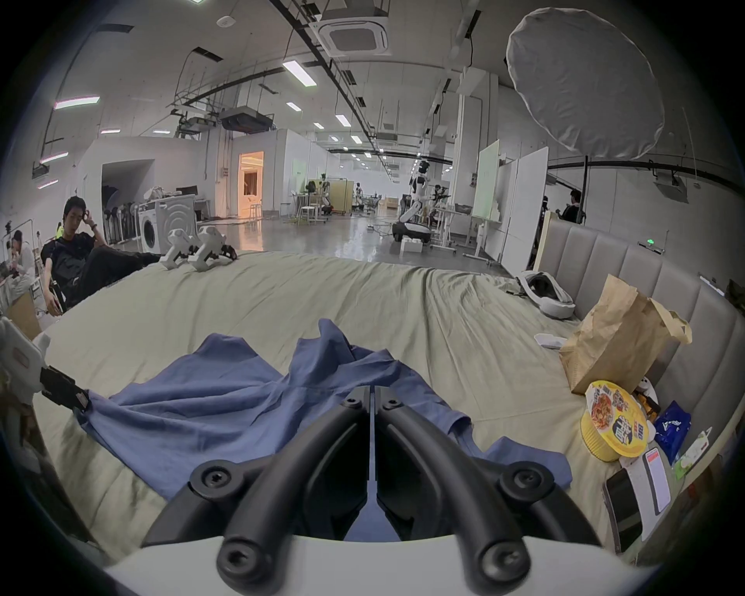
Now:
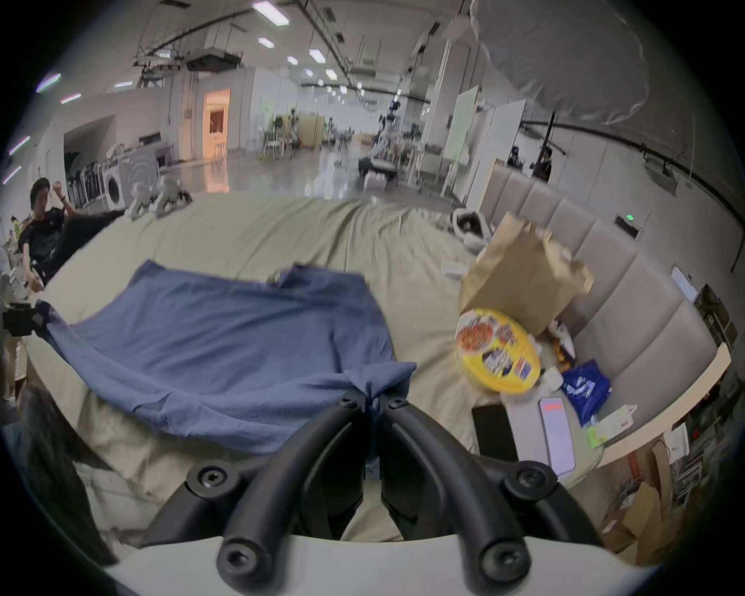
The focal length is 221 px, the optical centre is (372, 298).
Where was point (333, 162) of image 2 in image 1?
[364, 227]
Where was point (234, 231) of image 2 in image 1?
[298, 299]
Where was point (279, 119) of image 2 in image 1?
[312, 183]
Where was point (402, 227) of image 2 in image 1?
[478, 296]
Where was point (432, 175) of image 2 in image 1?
[462, 236]
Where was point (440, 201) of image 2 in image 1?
[476, 262]
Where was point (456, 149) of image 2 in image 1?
[485, 206]
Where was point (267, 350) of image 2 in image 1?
hidden
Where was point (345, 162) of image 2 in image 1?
[377, 227]
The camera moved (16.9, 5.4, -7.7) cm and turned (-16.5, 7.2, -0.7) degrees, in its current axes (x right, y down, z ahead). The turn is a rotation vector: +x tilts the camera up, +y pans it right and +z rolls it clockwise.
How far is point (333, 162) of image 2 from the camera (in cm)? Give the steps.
Same point in image 1: (364, 227)
Lens distortion: too large to triangulate
Depth ≈ 433.9 cm
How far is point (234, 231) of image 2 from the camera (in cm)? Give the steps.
Same point in image 1: (298, 299)
Lens distortion: too large to triangulate
Depth ≈ 59.1 cm
